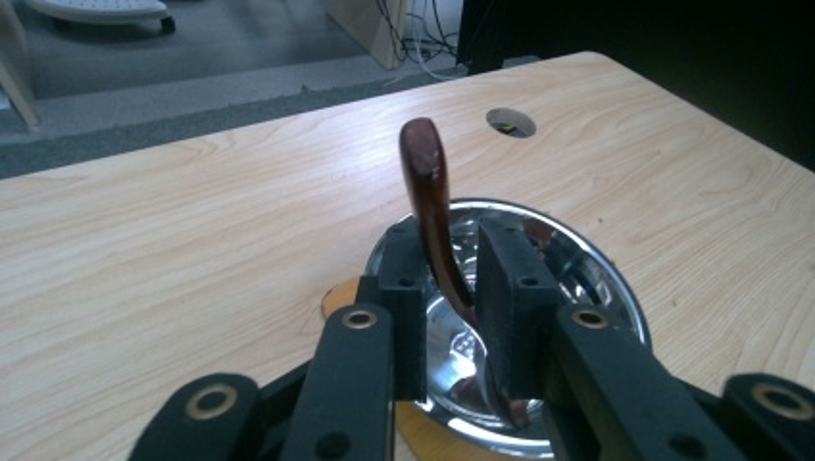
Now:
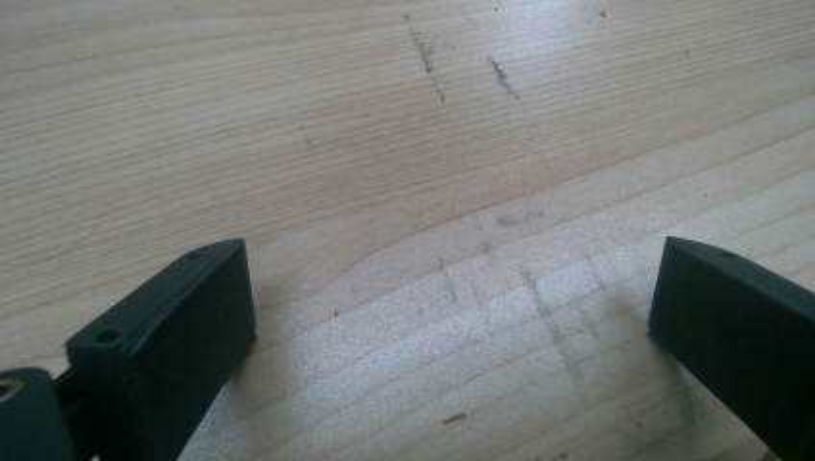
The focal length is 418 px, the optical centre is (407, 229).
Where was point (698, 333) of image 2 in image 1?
on the gripper
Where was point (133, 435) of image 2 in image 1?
on the gripper
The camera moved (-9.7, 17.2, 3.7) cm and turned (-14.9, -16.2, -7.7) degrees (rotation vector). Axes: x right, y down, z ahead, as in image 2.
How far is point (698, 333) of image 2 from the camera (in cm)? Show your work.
Same point in image 1: it moves with the camera, so can't triangulate
Depth by eye ≈ 7.5 cm
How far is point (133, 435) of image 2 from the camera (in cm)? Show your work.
Same point in image 1: it moves with the camera, so can't triangulate
Depth by eye ≈ 5.5 cm
